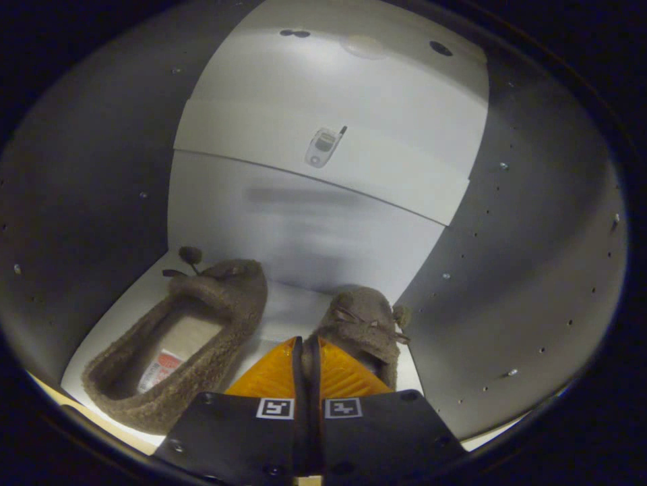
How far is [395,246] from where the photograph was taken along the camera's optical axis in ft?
0.877

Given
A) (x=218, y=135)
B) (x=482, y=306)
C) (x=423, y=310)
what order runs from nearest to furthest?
(x=482, y=306) → (x=218, y=135) → (x=423, y=310)

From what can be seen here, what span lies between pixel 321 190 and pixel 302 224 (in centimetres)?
5.1

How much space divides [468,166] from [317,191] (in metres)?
0.195

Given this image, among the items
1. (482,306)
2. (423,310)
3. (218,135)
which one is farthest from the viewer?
(423,310)

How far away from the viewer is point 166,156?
188mm

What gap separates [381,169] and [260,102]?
0.155 metres

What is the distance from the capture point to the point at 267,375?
87 millimetres

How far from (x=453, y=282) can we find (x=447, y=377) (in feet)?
0.382

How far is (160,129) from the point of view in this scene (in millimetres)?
153

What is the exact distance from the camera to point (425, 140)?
206mm

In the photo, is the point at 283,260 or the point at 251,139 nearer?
the point at 251,139

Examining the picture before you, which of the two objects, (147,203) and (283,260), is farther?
(283,260)

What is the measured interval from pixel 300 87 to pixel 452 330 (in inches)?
12.75

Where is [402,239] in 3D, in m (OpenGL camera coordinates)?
(0.098, 0.005, -0.263)

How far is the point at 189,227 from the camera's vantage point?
0.818 ft

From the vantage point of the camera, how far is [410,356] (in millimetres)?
217

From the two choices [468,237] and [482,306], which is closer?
[482,306]

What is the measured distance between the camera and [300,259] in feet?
0.900

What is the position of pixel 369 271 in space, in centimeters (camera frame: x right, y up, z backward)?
(6.1, -4.3, -28.4)

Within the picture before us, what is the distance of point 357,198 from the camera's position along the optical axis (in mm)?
238

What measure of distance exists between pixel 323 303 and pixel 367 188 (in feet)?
0.570

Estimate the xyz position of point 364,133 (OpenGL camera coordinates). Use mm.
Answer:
(44, 132, -205)
